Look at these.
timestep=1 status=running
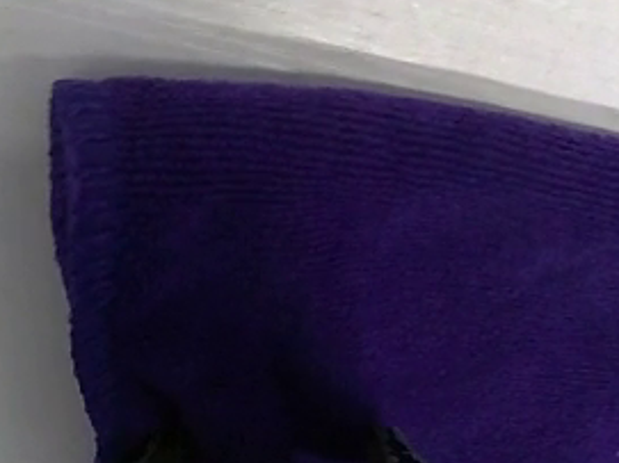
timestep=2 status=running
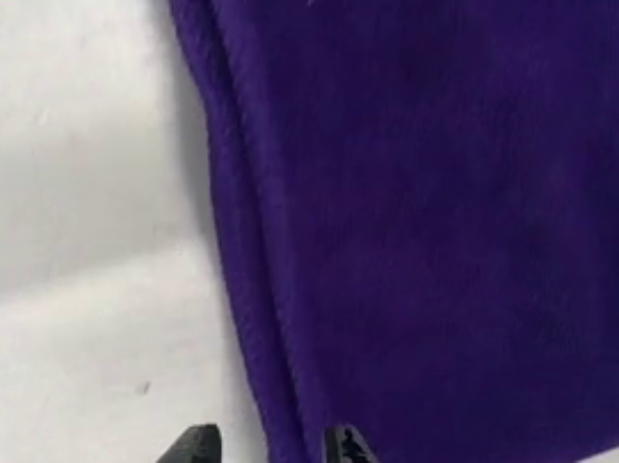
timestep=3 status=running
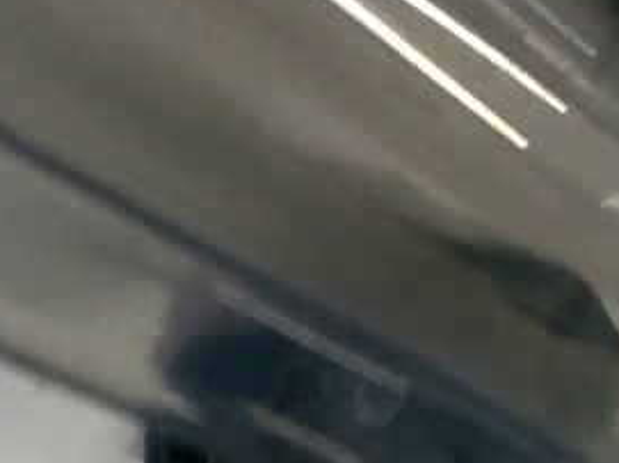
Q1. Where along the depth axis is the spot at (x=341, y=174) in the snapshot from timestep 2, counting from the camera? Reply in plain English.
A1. Roughly 7.4 in from the viewpoint.

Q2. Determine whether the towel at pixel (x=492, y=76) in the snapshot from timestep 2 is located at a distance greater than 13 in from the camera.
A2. No

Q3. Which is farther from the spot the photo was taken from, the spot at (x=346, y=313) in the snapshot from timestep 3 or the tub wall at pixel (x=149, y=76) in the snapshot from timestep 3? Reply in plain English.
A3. I'd go with the spot at (x=346, y=313) in the snapshot from timestep 3.

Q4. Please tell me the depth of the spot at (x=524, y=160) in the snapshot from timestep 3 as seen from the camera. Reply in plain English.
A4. About 7.2 in from the camera.

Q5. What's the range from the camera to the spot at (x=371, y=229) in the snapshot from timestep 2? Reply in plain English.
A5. The camera is 7.7 in from the spot at (x=371, y=229) in the snapshot from timestep 2.

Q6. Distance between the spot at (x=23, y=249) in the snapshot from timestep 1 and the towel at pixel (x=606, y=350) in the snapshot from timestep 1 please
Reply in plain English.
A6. 4.1 in or so.

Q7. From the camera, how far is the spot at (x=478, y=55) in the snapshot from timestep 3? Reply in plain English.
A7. 6.8 in, roughly.

